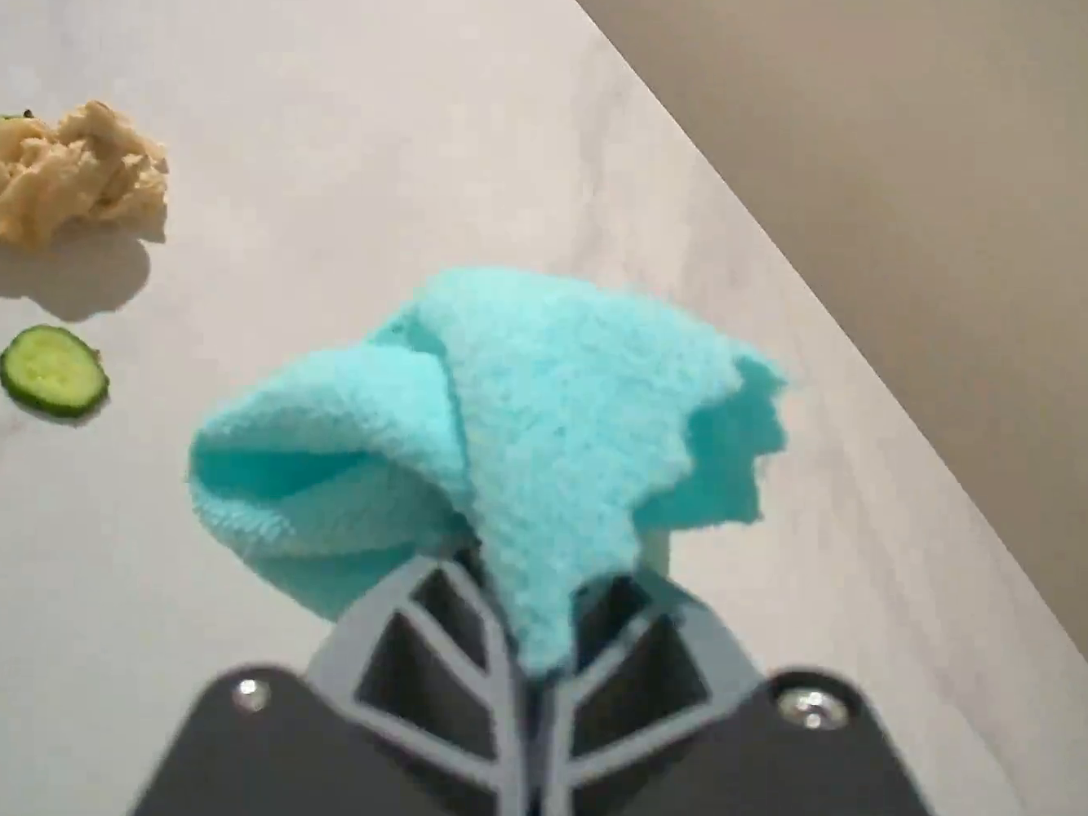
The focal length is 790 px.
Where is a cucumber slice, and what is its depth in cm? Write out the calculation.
Location: (52, 374)
Opposite edges: (11, 340), (94, 407)
Apparent size = √((94 - 11)² + (407 - 340)²) = 107 px
Real size ≈ 3.2 cm
Depth = focal length × real size / apparent size = 790 × 3.2 / 107 = 23.6 cm
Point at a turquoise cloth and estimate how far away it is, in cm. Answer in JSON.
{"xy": [400, 463], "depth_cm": 10.9}
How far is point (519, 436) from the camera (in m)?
0.098
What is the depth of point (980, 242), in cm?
87.4
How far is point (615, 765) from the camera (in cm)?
6.8
